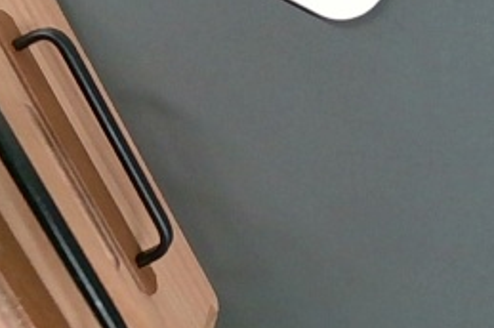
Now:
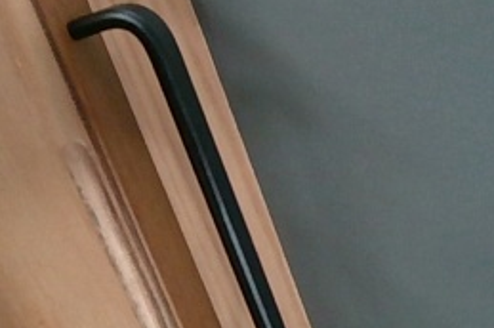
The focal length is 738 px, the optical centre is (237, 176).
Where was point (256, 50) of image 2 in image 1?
[125, 67]
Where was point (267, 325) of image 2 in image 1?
[149, 200]
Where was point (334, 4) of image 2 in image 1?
[169, 31]
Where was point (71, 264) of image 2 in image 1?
[32, 156]
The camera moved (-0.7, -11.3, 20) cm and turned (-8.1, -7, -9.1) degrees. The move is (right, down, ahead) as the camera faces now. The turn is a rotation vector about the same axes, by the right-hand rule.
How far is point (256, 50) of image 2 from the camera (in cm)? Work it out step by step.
Same point in image 1: (125, 67)
Lens distortion: small
Corrected for the turn = (125, 67) rotated by (8.1, 7, 9.1) degrees = (241, -50)
Parallax in y = -50 - 50 = -100 px
Pixels from centre = -50 - 176 = -226 px
Depth = (focal length * move down - pixels from centre * move ahead) / parallax = (738 * (-11.3) - (-226) * 20) / (-100) = (-8339.4 - (-4520)) / (-100) = -3819.4 / (-100) = 38.2 cm
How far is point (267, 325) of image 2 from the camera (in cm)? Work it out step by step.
Same point in image 1: (149, 200)
Lens distortion: small
Corrected for the turn = (149, 200) rotated by (8.1, 7, 9.1) degrees = (245, 89)
Parallax in y = 89 - 325 = -236 px
Pixels from centre = 89 - 176 = -87 px
Depth = (focal length * move down - pixels from centre * move ahead) / parallax = (738 * (-11.3) - (-87) * 20) / (-236) = (-8339.4 - (-1740)) / (-236) = -6599.4 / (-236) = 28.0 cm
